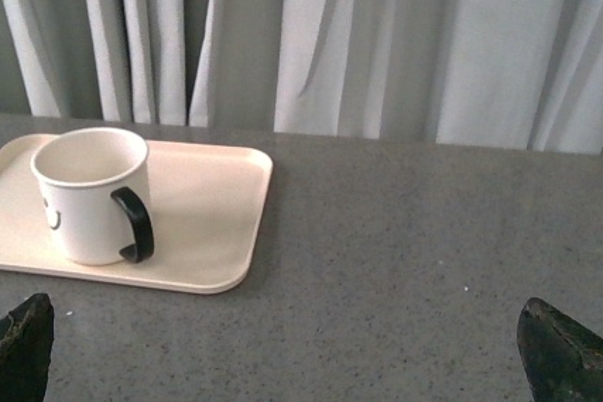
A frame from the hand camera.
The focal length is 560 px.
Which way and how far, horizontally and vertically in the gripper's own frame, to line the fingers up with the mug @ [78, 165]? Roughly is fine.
left by 0.15 meters; down by 0.17 meters
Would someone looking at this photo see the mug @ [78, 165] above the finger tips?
yes
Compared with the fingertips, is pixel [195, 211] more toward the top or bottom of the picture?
top
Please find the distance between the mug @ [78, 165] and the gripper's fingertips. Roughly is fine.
0.44 meters
